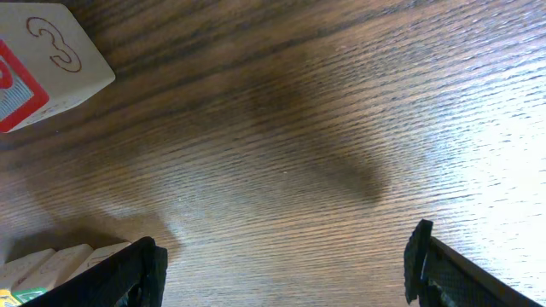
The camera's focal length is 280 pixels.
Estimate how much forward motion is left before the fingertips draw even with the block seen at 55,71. 2.0cm.
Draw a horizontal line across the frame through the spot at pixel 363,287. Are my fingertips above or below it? Above.
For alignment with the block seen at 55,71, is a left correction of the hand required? yep
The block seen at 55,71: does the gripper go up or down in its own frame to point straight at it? Up.
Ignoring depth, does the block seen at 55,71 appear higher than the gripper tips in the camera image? Yep.
